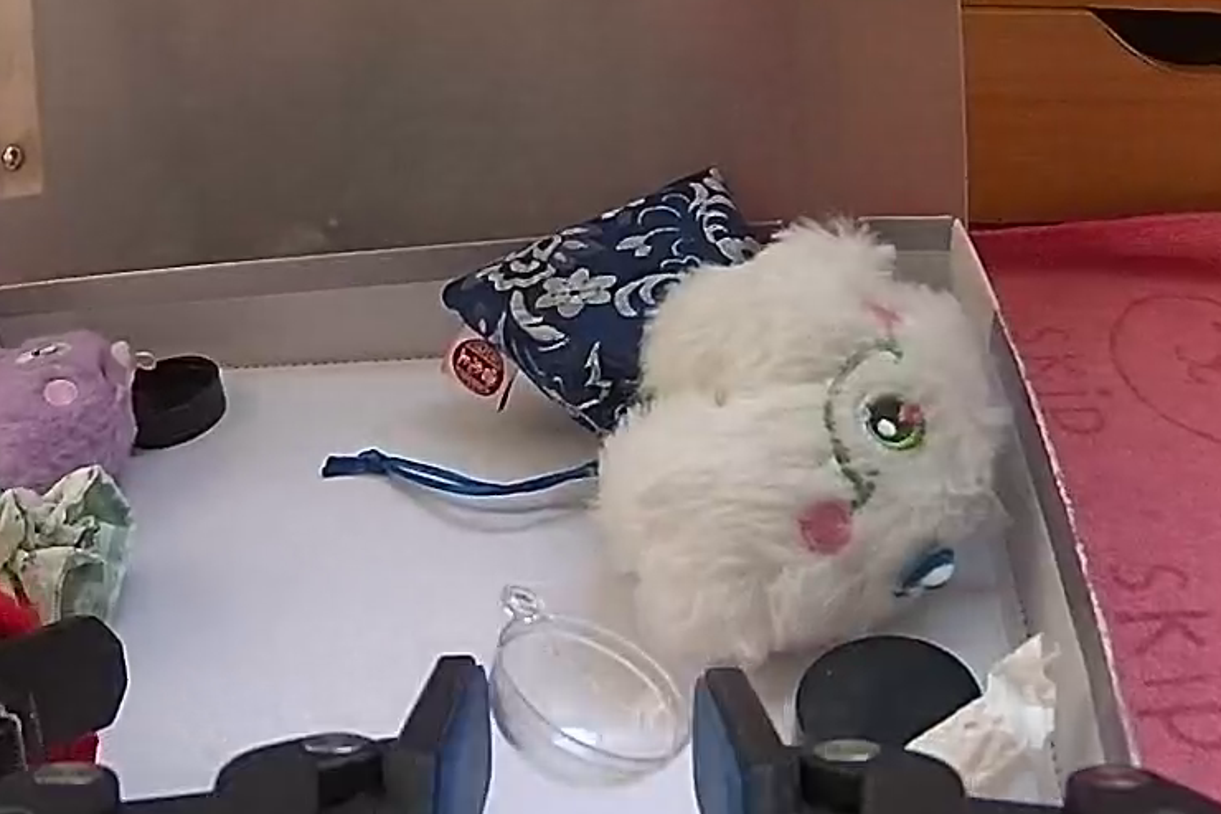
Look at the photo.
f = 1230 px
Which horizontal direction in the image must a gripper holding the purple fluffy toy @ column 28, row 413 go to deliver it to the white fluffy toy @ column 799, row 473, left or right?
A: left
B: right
B
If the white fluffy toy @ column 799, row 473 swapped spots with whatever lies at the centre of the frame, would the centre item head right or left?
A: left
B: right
B
